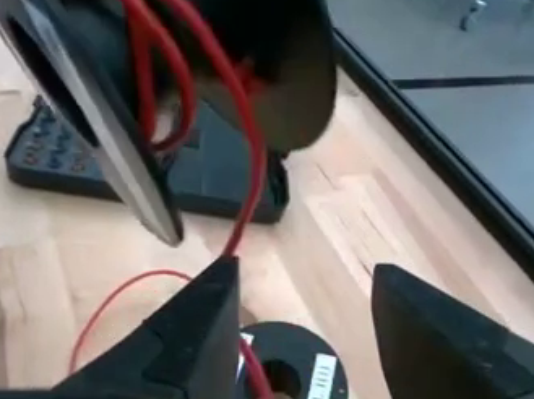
<question>If the photo were read like a map with north at the top, which of the small black disc at (283,394) or the black block at (208,180) would be further north?</question>
<answer>The black block</answer>
<question>To bring the black block at (208,180) and the gripper together by moving only the gripper, which way should it go in the camera view: left or right?</question>
<answer>Left</answer>
<question>Scanning this photo from top to bottom, which do you reach first, the black block at (208,180) or the small black disc at (283,394)?</question>
<answer>The black block</answer>
